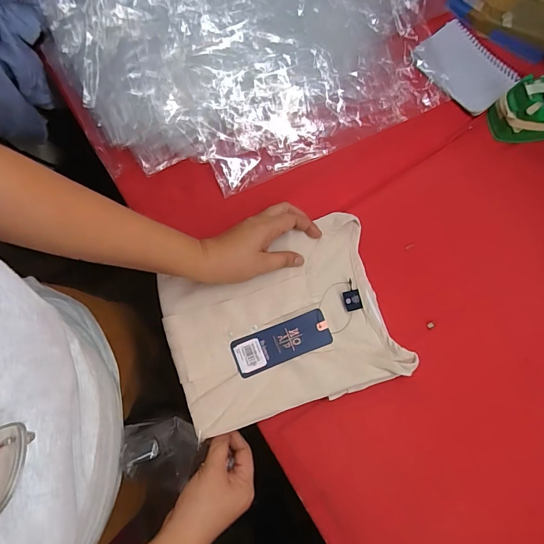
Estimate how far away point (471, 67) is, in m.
0.517
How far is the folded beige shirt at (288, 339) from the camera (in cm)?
46.5
